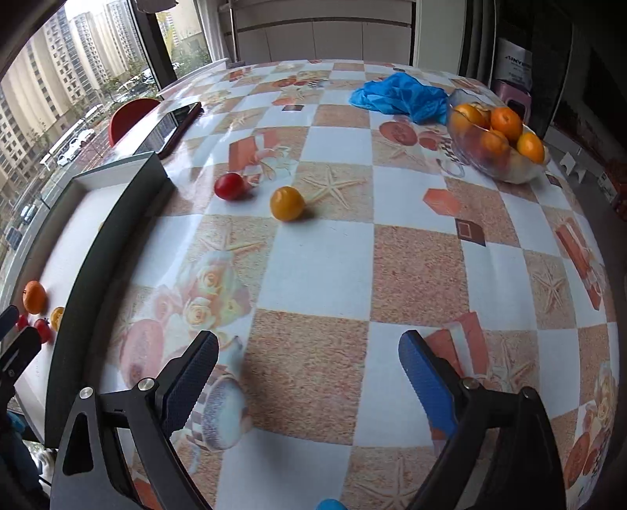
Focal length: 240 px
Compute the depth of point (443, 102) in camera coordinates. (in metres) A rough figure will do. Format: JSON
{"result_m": 0.21}
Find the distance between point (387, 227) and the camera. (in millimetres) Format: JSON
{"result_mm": 153}
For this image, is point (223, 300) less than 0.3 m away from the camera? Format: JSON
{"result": true}
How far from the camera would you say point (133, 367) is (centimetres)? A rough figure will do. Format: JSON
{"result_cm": 12}
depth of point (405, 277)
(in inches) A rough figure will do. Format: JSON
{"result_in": 5}
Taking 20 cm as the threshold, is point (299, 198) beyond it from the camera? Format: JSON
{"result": false}
